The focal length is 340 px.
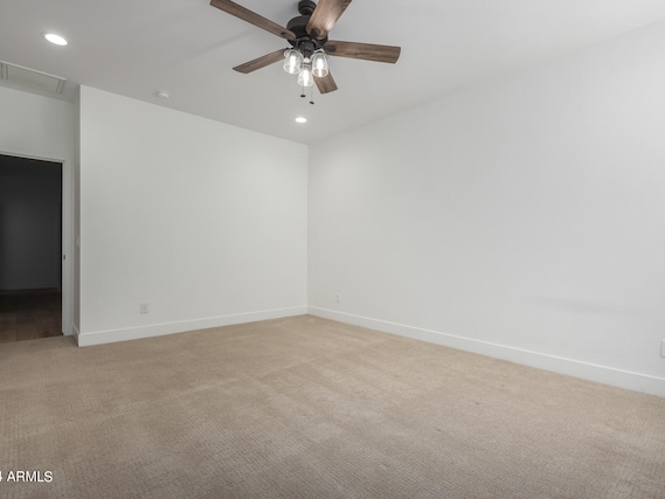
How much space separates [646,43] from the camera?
8.15 feet

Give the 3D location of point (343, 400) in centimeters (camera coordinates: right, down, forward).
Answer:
(8, 107, 241)

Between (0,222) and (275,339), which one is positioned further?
(0,222)

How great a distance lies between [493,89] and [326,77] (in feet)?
5.88

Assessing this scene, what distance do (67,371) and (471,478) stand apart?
3267 millimetres

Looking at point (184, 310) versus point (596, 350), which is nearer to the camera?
point (596, 350)

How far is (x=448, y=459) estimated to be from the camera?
1719 mm

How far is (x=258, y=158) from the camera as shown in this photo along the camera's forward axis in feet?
16.7

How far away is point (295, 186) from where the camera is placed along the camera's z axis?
18.1 ft

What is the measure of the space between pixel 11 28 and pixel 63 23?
0.46 meters

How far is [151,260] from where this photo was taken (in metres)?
4.18

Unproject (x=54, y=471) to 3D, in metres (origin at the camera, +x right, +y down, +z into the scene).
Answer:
(-1.31, 1.05, 1.66)

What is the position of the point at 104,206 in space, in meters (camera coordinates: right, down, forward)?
(-2.53, -0.48, 3.88)

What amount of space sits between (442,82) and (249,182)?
115 inches

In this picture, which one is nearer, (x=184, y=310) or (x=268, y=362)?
(x=268, y=362)

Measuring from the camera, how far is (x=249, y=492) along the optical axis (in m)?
1.51

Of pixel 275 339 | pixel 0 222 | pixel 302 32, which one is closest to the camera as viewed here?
pixel 302 32

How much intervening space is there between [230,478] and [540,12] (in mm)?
3445

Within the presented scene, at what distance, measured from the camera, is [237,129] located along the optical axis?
4.86m

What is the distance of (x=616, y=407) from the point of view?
89.4 inches

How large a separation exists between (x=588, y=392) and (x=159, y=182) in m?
4.80

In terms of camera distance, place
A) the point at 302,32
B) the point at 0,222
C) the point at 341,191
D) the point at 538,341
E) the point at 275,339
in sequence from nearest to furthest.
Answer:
1. the point at 302,32
2. the point at 538,341
3. the point at 275,339
4. the point at 341,191
5. the point at 0,222

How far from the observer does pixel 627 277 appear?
8.46 feet
